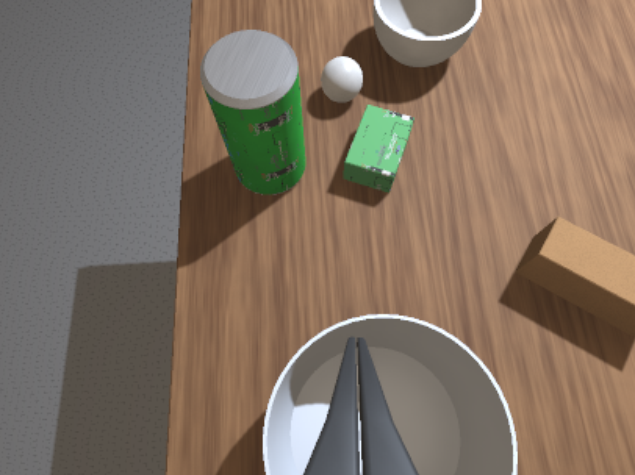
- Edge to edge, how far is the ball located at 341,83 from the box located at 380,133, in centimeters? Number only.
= 2.1
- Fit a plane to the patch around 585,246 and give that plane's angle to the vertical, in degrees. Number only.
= 90
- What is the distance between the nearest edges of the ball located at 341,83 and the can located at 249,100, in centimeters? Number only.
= 5.2
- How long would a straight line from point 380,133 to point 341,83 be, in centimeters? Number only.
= 6.2
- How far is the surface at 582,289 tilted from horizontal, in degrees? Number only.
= 90
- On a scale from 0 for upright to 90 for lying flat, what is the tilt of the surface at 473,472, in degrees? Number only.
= 10
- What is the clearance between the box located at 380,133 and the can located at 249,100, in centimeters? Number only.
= 3.6
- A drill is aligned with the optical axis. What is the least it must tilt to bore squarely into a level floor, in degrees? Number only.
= 23
